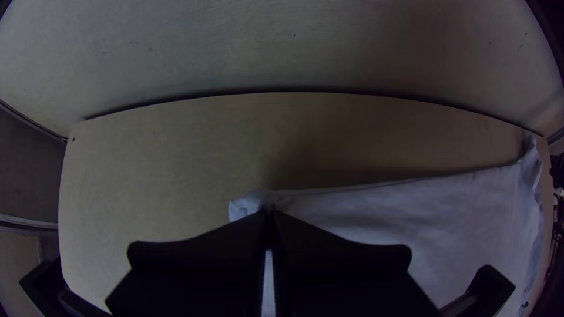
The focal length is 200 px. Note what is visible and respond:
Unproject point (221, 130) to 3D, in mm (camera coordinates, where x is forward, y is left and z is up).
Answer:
(172, 41, 27)

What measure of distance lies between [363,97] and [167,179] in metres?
0.198

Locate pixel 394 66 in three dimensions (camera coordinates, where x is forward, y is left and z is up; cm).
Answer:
(14.8, -11.7, 8.9)

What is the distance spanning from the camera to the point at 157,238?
150mm

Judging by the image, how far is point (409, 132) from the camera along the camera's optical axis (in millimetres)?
164

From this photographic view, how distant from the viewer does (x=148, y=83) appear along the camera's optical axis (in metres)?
0.180

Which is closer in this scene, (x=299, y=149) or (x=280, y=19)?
(x=280, y=19)

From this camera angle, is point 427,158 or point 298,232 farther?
point 427,158

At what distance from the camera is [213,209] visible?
0.154 metres

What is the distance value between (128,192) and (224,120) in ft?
0.389

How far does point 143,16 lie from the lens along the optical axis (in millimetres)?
102

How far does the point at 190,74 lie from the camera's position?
175 mm

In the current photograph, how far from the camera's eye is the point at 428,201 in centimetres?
14.0

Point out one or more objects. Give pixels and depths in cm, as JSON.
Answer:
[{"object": "t-shirt", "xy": [412, 212], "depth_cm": 14.0}]

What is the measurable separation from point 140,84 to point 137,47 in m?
0.058

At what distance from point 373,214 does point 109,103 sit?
0.327 metres

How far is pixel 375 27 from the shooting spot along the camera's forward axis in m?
0.115

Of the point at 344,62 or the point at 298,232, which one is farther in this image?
the point at 344,62
